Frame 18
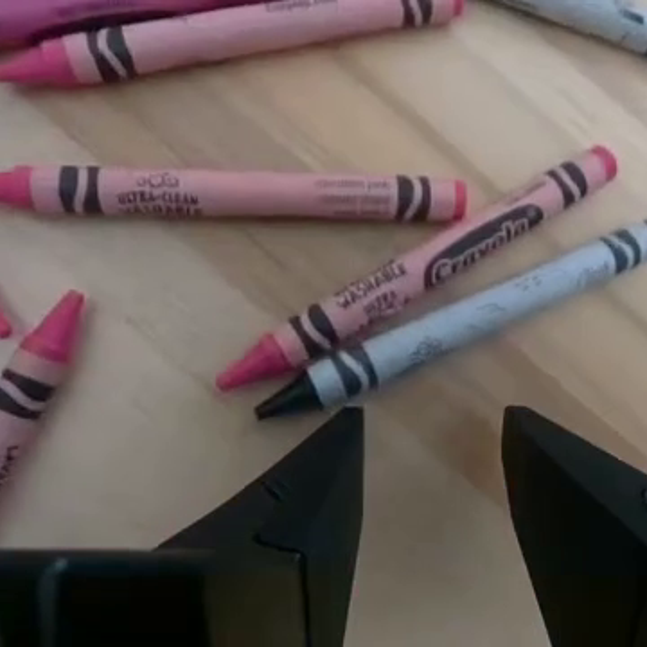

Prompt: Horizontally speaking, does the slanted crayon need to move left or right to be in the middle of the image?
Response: Right

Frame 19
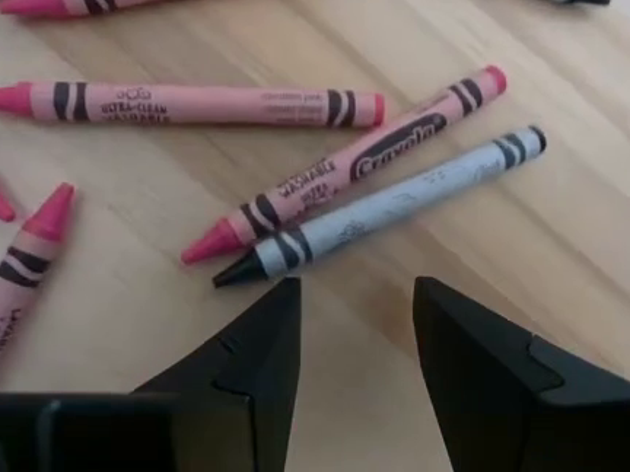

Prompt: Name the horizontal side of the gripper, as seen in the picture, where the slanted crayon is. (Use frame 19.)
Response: Left

